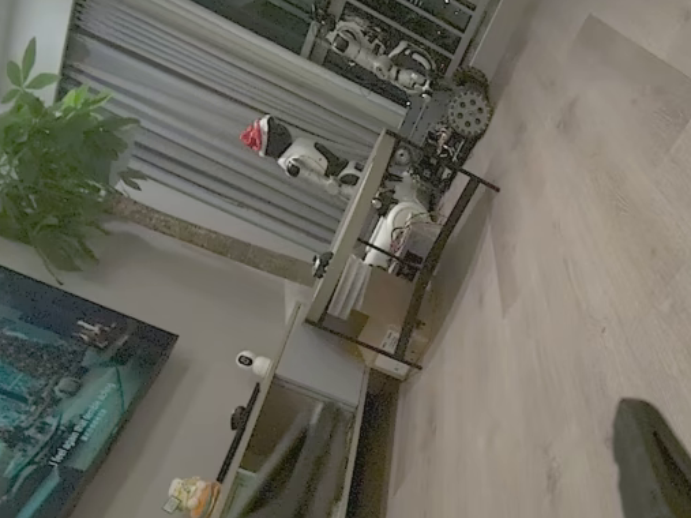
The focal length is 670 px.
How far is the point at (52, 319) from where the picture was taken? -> About 2.77 metres
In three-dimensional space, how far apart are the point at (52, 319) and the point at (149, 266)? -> About 0.61 metres
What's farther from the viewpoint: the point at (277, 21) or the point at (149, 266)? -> The point at (277, 21)
